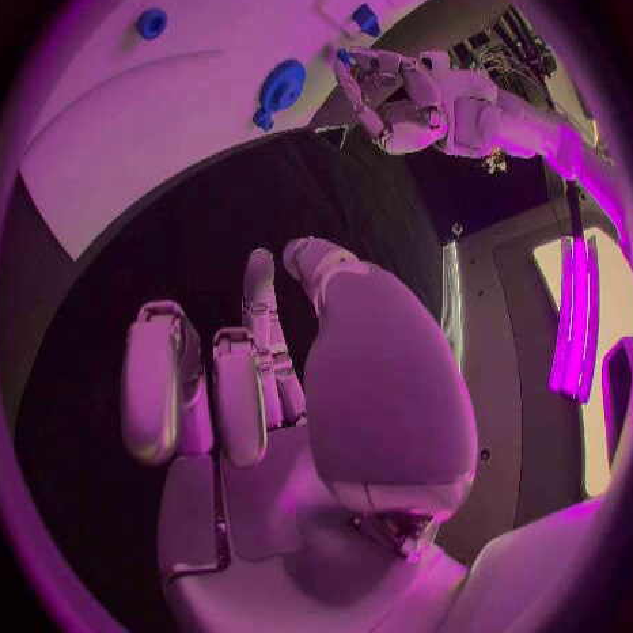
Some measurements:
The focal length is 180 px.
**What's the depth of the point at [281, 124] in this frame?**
227 millimeters.

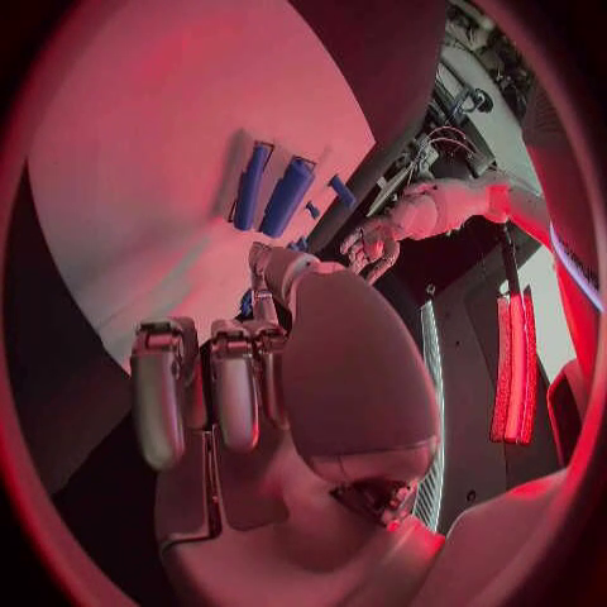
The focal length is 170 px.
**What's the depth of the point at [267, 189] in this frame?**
127 millimeters.

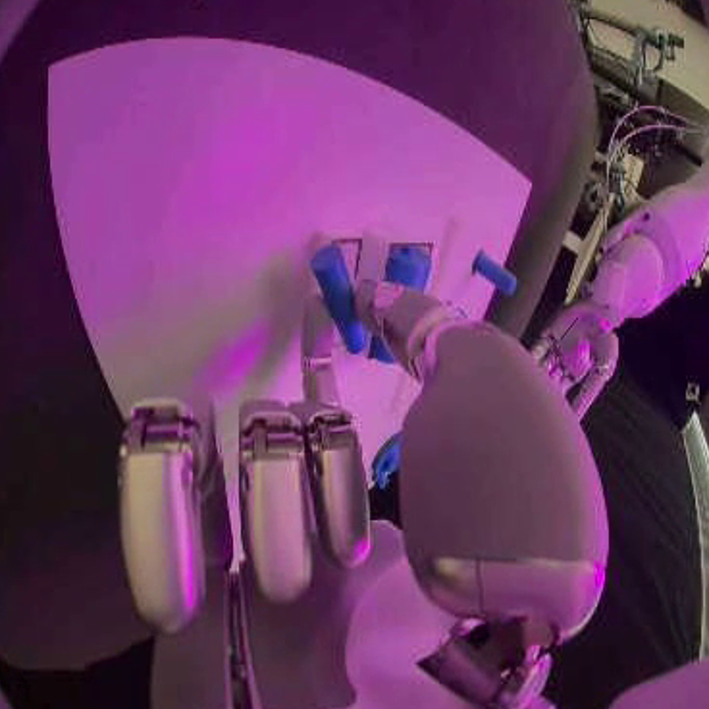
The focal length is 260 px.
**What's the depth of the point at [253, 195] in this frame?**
101 millimeters.

